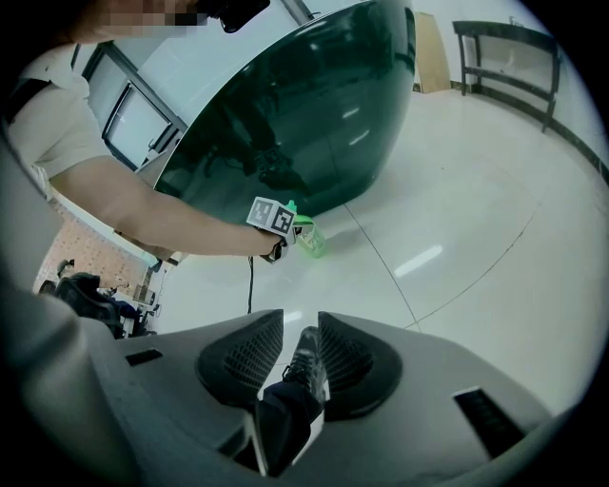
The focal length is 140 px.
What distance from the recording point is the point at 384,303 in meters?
0.35

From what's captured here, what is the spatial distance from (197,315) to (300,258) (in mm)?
739

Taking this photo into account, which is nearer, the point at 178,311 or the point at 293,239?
the point at 293,239

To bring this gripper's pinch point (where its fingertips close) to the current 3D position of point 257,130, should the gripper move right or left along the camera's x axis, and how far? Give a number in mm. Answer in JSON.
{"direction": "left", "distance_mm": 95}

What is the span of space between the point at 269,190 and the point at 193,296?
90.5 cm

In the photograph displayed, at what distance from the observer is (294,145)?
317 millimetres

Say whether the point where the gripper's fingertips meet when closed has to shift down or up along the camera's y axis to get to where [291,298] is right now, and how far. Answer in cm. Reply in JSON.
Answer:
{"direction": "down", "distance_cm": 14.4}

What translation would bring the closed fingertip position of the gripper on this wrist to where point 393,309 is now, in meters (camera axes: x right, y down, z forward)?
(0.254, 0.128, 0.225)

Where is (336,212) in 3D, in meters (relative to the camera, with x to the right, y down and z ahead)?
(0.142, -0.129, 0.586)

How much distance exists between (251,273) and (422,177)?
867 millimetres

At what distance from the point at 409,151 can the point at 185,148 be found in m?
0.92

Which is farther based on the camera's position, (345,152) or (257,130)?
(345,152)

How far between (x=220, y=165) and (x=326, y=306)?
0.51 m

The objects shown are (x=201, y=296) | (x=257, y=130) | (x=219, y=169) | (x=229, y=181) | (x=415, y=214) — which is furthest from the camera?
(x=201, y=296)

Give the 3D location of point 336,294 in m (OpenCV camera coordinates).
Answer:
(0.106, 0.160, 0.428)

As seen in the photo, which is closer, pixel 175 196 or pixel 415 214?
pixel 175 196

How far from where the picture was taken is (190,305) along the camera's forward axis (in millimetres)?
774

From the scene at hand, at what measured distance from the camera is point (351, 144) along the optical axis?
0.34 m

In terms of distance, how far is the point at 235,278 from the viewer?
685mm

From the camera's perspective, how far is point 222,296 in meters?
0.67

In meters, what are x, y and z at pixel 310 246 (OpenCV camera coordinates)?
(0.027, 0.012, 0.474)

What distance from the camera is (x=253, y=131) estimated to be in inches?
10.48

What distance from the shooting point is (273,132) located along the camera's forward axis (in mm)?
279

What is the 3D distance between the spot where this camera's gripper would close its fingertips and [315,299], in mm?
373

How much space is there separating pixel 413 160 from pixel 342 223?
489 mm

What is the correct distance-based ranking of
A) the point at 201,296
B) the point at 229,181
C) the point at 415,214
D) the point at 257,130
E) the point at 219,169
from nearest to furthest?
1. the point at 257,130
2. the point at 219,169
3. the point at 229,181
4. the point at 415,214
5. the point at 201,296

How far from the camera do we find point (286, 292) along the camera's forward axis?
0.51 m
